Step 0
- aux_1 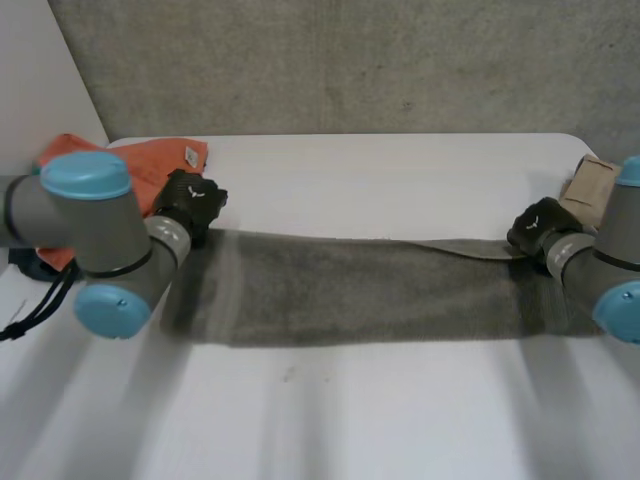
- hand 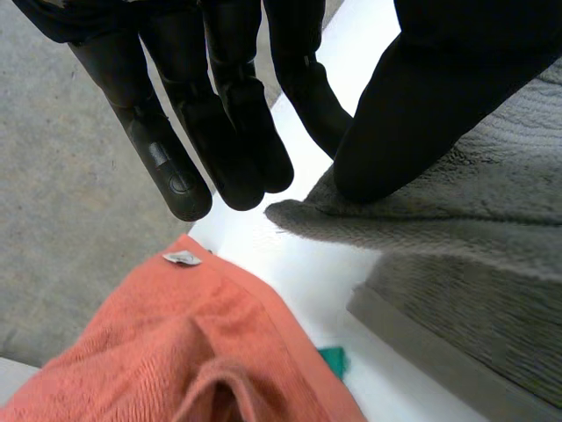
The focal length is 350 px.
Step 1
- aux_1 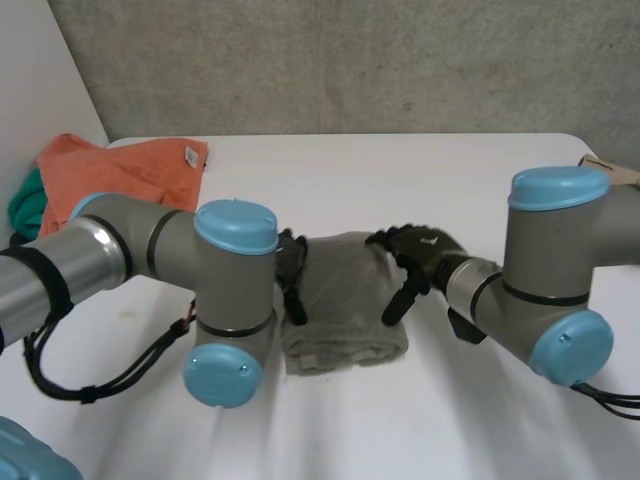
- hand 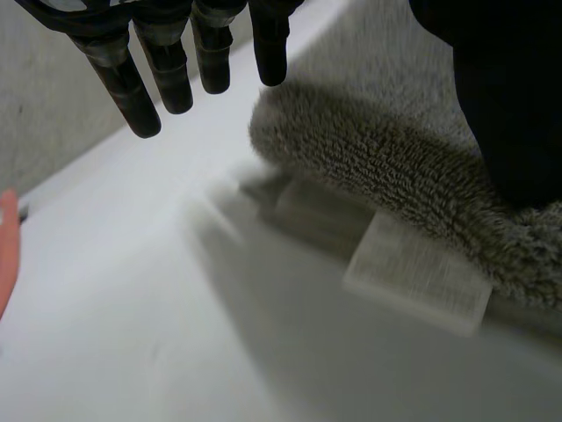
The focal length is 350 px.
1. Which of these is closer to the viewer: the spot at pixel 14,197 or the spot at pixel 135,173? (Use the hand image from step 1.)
I'd say the spot at pixel 135,173.
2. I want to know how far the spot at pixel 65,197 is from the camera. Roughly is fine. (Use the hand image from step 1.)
The depth is 41 cm.
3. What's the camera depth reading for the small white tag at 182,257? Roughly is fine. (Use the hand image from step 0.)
42 cm from the camera.
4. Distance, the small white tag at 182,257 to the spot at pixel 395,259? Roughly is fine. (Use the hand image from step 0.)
roughly 29 cm
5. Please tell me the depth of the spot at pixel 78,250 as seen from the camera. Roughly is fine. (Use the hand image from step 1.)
28 cm, roughly.
